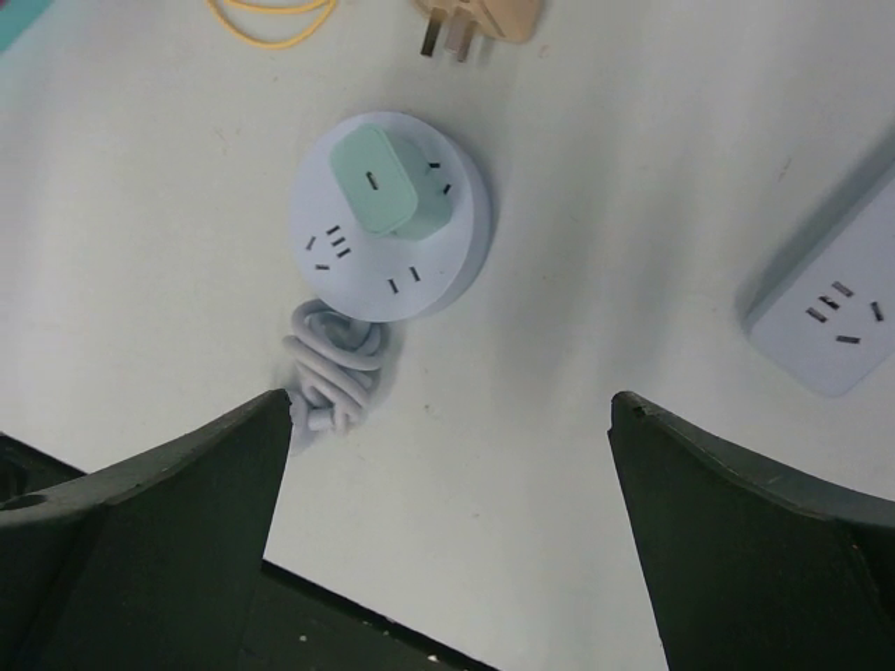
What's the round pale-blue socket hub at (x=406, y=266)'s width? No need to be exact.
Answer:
The physical width of the round pale-blue socket hub at (x=406, y=266) comes out to 101 mm.
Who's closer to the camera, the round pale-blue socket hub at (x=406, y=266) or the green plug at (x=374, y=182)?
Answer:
Between the round pale-blue socket hub at (x=406, y=266) and the green plug at (x=374, y=182), the one more in the foreground is the green plug.
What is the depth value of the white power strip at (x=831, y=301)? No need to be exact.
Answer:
Seen from the camera, the white power strip at (x=831, y=301) lies at a depth of 205 mm.
